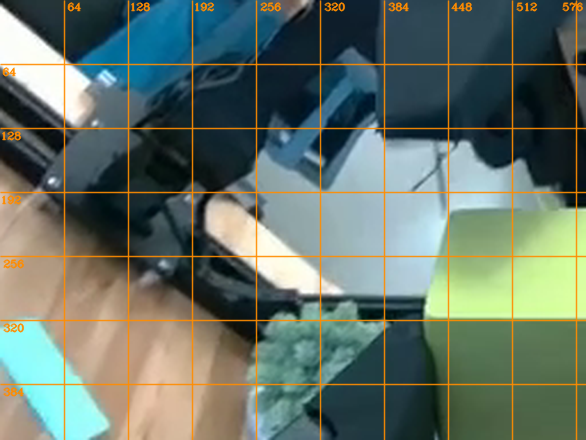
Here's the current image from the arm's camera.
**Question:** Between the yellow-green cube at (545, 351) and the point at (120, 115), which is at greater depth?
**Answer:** The point at (120, 115)

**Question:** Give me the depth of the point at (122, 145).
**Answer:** ~706 mm

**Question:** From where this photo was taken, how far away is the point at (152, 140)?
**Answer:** ~645 mm

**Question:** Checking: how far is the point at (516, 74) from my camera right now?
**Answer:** ~109 mm

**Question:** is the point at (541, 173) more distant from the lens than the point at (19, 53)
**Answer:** No

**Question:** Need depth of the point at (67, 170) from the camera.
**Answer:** ~661 mm

